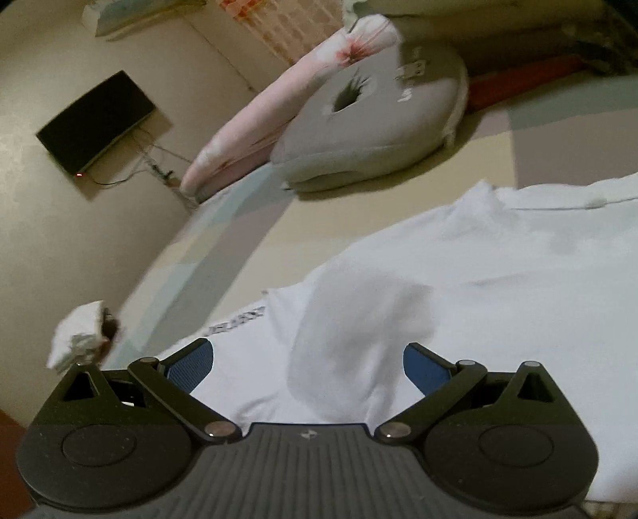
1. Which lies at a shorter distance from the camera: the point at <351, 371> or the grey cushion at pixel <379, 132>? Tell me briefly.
That would be the point at <351, 371>.
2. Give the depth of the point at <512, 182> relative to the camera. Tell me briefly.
It's 19.2 cm away.
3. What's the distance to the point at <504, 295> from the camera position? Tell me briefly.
I'd say 14.4 cm.
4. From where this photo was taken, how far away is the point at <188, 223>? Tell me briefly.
I'd estimate 113.3 cm.
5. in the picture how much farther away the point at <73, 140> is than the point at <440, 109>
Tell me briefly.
About 91.4 cm.
